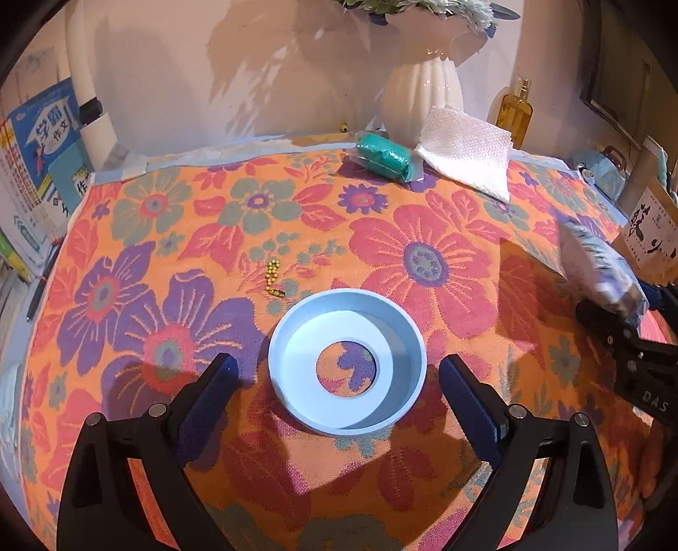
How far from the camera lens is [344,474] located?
8.8 cm

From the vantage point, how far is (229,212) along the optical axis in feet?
0.617

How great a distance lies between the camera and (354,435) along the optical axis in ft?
0.326

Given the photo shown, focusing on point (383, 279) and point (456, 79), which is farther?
point (456, 79)

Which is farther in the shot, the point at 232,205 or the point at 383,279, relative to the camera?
the point at 232,205

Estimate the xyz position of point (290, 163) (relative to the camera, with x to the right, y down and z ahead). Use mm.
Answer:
(-45, -117, 233)

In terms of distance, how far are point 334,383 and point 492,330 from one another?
0.093m

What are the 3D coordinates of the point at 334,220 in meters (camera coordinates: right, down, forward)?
(-0.002, -0.044, 0.182)

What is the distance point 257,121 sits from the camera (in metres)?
0.294

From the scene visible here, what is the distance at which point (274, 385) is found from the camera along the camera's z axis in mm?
102

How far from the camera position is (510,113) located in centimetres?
28.7

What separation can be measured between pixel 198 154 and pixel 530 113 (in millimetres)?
496

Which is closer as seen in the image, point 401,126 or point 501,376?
point 501,376

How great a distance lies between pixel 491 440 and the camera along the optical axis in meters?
0.061

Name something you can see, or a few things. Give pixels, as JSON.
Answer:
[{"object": "pale blue ring-shaped holder", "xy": [348, 365]}, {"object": "small yellow bead chain", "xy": [273, 278]}]

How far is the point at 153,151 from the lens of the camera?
27.8cm

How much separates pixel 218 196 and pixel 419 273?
0.575 ft

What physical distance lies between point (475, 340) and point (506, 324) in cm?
2.7
